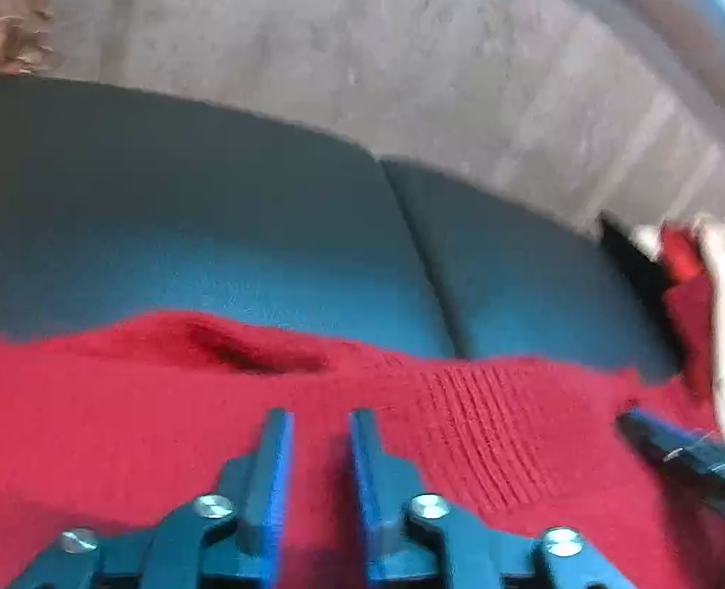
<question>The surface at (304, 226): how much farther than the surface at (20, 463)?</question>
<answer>182 millimetres</answer>
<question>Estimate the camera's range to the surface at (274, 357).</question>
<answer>154 millimetres</answer>
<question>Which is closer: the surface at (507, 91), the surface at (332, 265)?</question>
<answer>The surface at (332, 265)</answer>
